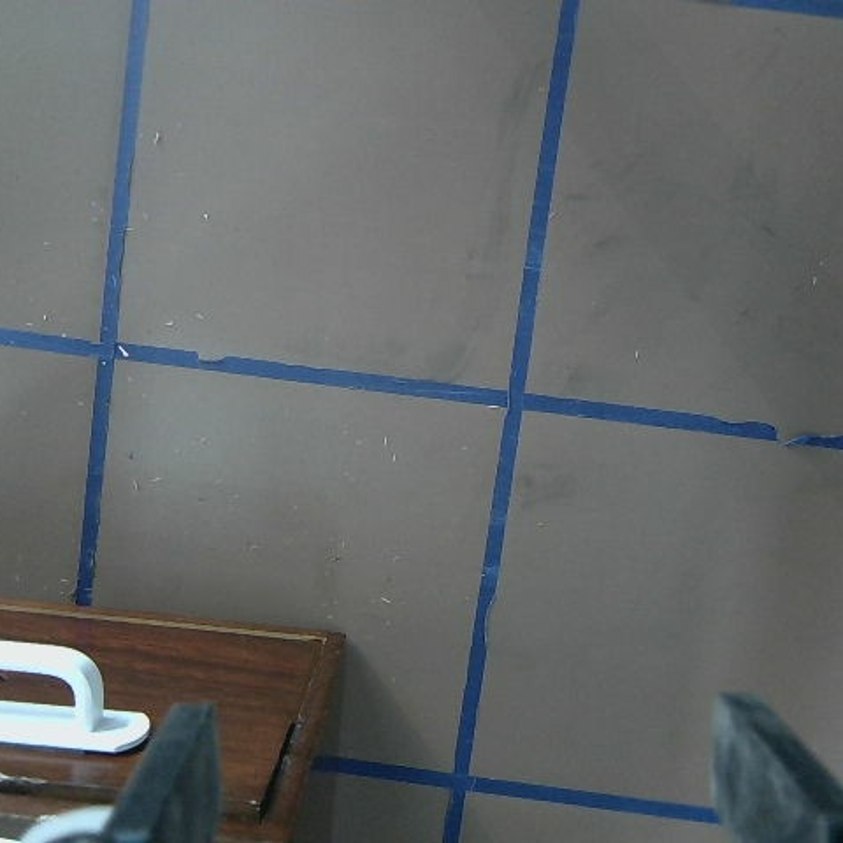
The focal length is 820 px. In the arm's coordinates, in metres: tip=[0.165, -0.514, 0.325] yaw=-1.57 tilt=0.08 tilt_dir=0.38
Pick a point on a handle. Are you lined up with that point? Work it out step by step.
Handle: pixel (81, 727)
Where the gripper would land: (440, 503)
Gap right in the picture ≈ -0.165 m
Gap up in the picture ≈ -0.083 m
Picture right, in the arm's axes = (cos(yaw), sin(yaw)) = (cos(-1.57), sin(-1.57)) = (0.001, -1.000)
Picture up, in the arm's axes = (-sin(yaw), cos(yaw)) = (1.000, 0.001)
Move = gap right · picture right + gap up · picture up = -0.165 · (0.001, -1.000) + (-0.083) · (1.000, 0.001) = (-0.083, 0.165) m
New position = tip + move = (0.165, -0.514) + (-0.083, 0.165) = (0.082, -0.349) m
Distance to move = √((-0.083)² + 0.165²) = 0.185 m
Lined up (within 0.02 m)? 0.185 ≥ 0.02, so no
